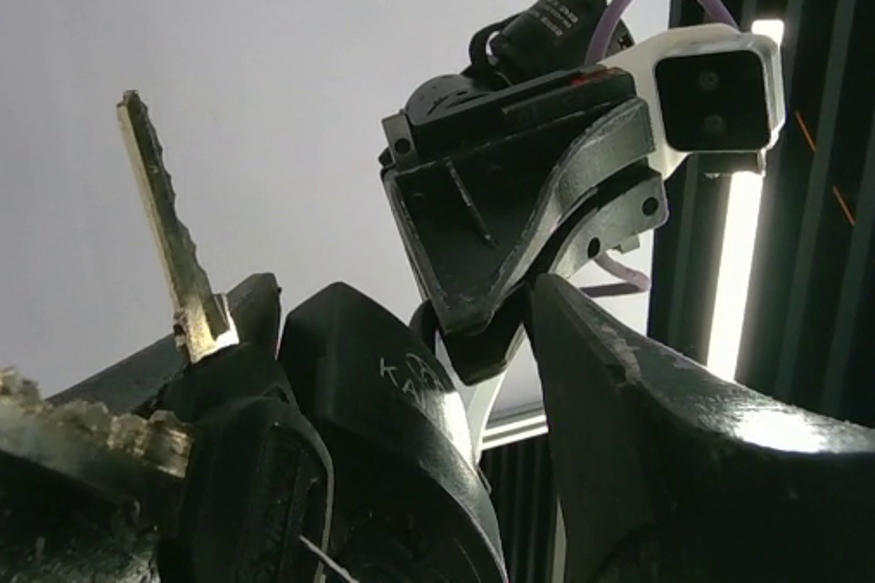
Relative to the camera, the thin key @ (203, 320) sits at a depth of 10 cm.
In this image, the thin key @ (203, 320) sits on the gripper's left.
